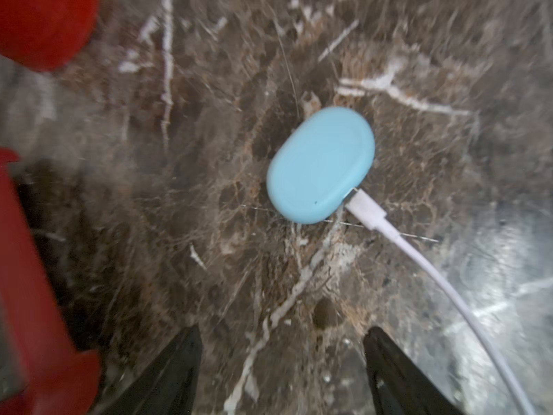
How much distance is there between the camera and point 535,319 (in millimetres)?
107

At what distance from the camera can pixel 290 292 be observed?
13.3 cm

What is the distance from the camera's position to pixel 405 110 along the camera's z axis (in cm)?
12.6

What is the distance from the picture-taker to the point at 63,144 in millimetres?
176

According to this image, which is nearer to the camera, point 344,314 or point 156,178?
point 344,314

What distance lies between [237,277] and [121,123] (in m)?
0.131

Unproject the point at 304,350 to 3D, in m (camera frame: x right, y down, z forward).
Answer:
(0.016, 0.075, 0.129)

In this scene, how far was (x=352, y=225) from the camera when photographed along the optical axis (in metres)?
0.129

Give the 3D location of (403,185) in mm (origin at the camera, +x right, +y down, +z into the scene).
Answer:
(69, -11, 124)

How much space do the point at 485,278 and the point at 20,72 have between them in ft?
1.138

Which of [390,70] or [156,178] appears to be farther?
[156,178]

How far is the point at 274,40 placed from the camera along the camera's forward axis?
0.146 metres

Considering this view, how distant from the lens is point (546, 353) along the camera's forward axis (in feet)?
0.346

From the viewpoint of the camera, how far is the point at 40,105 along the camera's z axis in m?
0.183

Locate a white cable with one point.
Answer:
[419, 258]

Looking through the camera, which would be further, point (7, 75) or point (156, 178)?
point (7, 75)

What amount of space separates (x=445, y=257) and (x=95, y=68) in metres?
0.258

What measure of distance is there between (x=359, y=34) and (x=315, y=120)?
0.218ft
